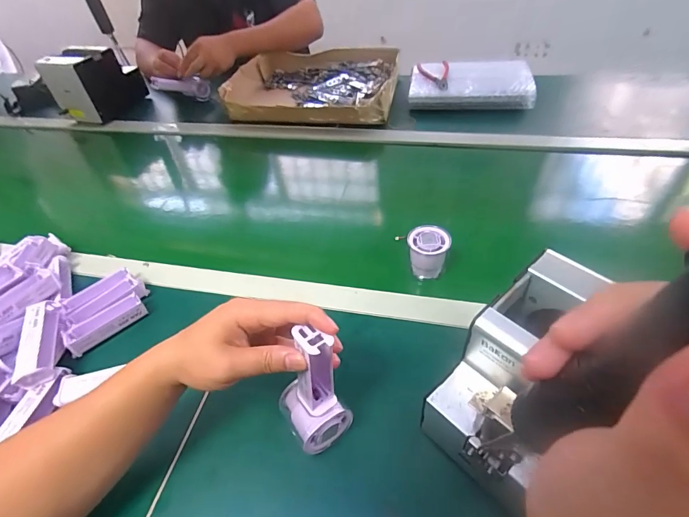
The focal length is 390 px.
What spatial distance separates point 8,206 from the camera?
1.510 m

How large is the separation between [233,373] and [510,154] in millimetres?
706

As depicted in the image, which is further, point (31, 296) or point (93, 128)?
point (93, 128)

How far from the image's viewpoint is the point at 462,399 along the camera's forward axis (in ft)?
1.145

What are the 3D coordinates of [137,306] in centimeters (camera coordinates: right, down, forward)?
(-28.6, 6.7, 53.5)

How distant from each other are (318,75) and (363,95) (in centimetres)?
20.3

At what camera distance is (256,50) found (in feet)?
3.501

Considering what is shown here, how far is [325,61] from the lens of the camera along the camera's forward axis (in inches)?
41.40

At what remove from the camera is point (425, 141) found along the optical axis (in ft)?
2.672

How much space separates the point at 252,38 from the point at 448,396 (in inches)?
41.35

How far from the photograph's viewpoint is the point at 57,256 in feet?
1.998

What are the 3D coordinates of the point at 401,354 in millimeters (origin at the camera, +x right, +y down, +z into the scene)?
(71, 119, 479)

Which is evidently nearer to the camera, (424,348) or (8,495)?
(8,495)

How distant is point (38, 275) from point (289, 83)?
0.748 meters

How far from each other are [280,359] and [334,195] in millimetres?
2475

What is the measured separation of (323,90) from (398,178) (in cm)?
30.2

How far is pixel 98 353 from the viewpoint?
0.518 meters

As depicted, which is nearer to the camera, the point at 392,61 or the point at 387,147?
the point at 387,147

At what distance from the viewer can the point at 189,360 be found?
32.8 cm

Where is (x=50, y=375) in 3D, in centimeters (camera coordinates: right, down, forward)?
(-35.0, 13.9, 46.0)

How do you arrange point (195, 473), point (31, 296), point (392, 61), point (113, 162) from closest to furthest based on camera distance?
point (195, 473), point (31, 296), point (392, 61), point (113, 162)

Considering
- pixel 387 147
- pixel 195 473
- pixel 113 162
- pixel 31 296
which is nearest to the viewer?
pixel 195 473

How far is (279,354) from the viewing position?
1.078 feet
